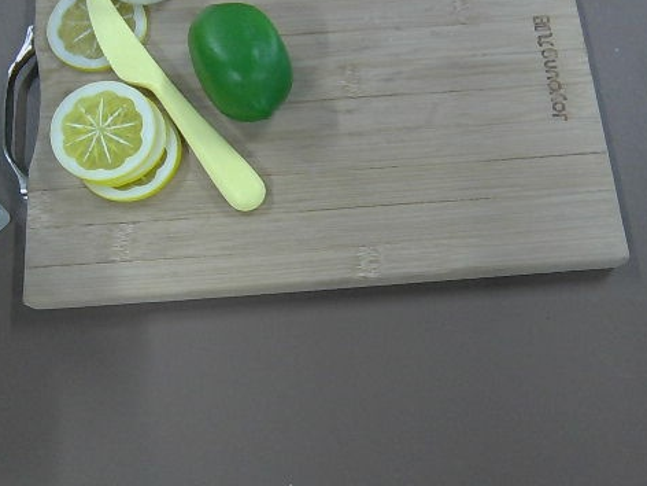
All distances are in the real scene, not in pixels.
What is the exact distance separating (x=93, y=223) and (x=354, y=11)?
0.201 meters

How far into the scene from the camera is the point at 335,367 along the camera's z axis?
347 millimetres

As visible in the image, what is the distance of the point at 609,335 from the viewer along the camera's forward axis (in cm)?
35.4

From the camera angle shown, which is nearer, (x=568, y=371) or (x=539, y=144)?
(x=568, y=371)

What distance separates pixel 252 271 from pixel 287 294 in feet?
0.082

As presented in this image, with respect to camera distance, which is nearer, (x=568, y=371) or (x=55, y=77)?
(x=568, y=371)

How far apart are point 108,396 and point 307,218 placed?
0.145 meters

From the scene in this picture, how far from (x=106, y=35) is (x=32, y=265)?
0.142m

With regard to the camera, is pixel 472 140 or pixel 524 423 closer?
pixel 524 423

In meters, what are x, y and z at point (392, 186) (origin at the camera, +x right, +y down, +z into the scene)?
(0.039, -0.032, 0.364)

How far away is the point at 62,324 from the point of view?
0.352 meters

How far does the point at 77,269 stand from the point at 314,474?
0.553 feet

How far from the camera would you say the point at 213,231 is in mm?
354

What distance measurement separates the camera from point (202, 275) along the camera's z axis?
34.7cm

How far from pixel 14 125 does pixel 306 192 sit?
0.183 meters

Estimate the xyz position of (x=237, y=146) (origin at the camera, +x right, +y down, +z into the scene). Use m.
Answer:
(-0.049, -0.056, 0.369)

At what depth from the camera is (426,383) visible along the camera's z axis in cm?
34.5

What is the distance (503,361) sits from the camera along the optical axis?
1.145 feet

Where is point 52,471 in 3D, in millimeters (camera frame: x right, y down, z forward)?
(-142, 120, 330)

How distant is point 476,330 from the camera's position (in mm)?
354

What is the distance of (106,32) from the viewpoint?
37.9 centimetres
